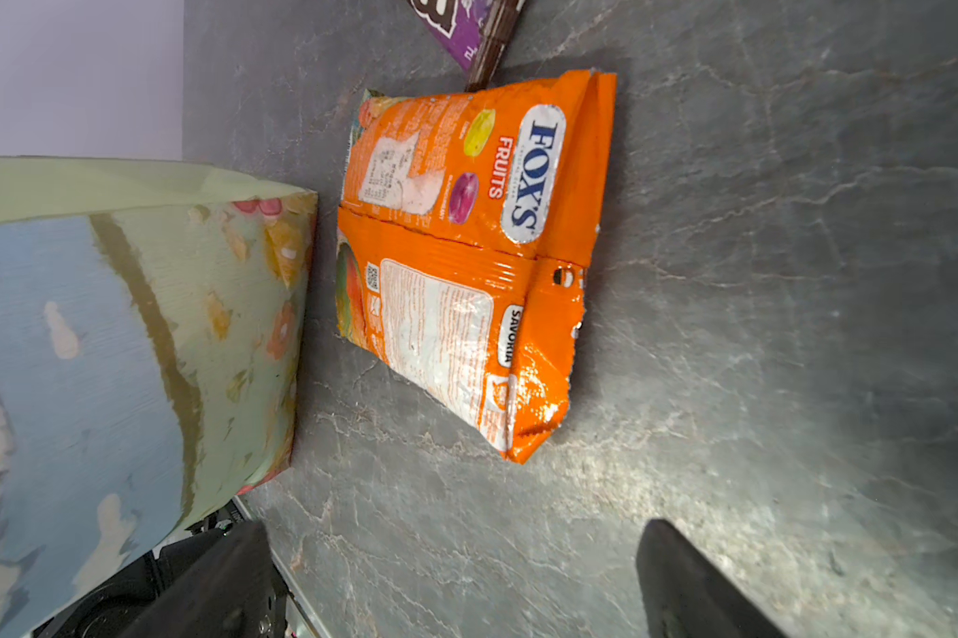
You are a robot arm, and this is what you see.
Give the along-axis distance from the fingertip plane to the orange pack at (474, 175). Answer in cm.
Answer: About 10 centimetres.
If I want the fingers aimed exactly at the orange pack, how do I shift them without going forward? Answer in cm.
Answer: 1 centimetre right / 5 centimetres up.
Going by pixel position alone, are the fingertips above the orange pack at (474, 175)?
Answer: No.
